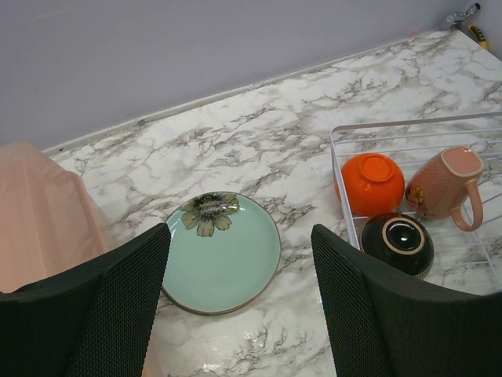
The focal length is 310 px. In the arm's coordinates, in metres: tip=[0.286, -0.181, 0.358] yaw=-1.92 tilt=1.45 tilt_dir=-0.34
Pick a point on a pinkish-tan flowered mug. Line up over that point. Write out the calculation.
Pinkish-tan flowered mug: at (438, 190)
Going straight down, the gripper lands at: (266, 335)
Gap right in the picture ≈ 0.250 m
Gap up in the picture ≈ 0.170 m
Picture right, in the arm's axes = (cos(yaw), sin(yaw)) = (cos(-1.92), sin(-1.92)) = (-0.342, -0.940)
Picture up, in the arm's axes = (-sin(yaw), cos(yaw)) = (0.940, -0.342)
Move = gap right · picture right + gap up · picture up = 0.250 · (-0.342, -0.940) + 0.170 · (0.940, -0.342) = (0.074, -0.293) m
Target = tip + move = (0.286, -0.181) + (0.074, -0.293) = (0.360, -0.474) m
Length of the move = √(0.074² + (-0.293)²) = 0.302 m
Lined up before the move (within 0.02 m)? 0.302 ≥ 0.02, so no
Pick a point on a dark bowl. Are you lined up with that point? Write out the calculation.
Dark bowl: at (393, 237)
Going straight down, the gripper lands at: (266, 335)
Gap right in the picture ≈ 0.175 m
Gap up in the picture ≈ 0.105 m
Picture right, in the arm's axes = (cos(yaw), sin(yaw)) = (cos(-1.92), sin(-1.92)) = (-0.342, -0.940)
Picture up, in the arm's axes = (-sin(yaw), cos(yaw)) = (0.940, -0.342)
Move = gap right · picture right + gap up · picture up = 0.175 · (-0.342, -0.940) + 0.105 · (0.940, -0.342) = (0.039, -0.200) m
Target = tip + move = (0.286, -0.181) + (0.039, -0.200) = (0.325, -0.381) m
Length of the move = √(0.039² + (-0.200)²) = 0.204 m
Lined up (within 0.02 m)? 0.204 ≥ 0.02, so no
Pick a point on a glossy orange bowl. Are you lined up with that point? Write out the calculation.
Glossy orange bowl: at (373, 178)
Going straight down, the gripper lands at: (266, 335)
Gap right in the picture ≈ 0.170 m
Gap up in the picture ≈ 0.202 m
Picture right, in the arm's axes = (cos(yaw), sin(yaw)) = (cos(-1.92), sin(-1.92)) = (-0.342, -0.940)
Picture up, in the arm's axes = (-sin(yaw), cos(yaw)) = (0.940, -0.342)
Move = gap right · picture right + gap up · picture up = 0.170 · (-0.342, -0.940) + 0.202 · (0.940, -0.342) = (0.132, -0.229) m
Target = tip + move = (0.286, -0.181) + (0.132, -0.229) = (0.418, -0.410) m
Length of the move = √(0.132² + (-0.229)²) = 0.264 m
Lined up (within 0.02 m)? 0.264 ≥ 0.02, so no
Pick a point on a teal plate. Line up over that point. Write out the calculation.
Teal plate: at (225, 241)
Going straight down, the gripper lands at: (266, 335)
Gap right in the picture ≈ -0.062 m
Gap up in the picture ≈ 0.139 m
Picture right, in the arm's axes = (cos(yaw), sin(yaw)) = (cos(-1.92), sin(-1.92)) = (-0.342, -0.940)
Picture up, in the arm's axes = (-sin(yaw), cos(yaw)) = (0.940, -0.342)
Move = gap right · picture right + gap up · picture up = -0.062 · (-0.342, -0.940) + 0.139 · (0.940, -0.342) = (0.152, 0.011) m
Target = tip + move = (0.286, -0.181) + (0.152, 0.011) = (0.438, -0.170) m
Length of the move = √(0.152² + 0.011²) = 0.152 m
Lined up before the move (within 0.02 m)? 0.152 ≥ 0.02, so no
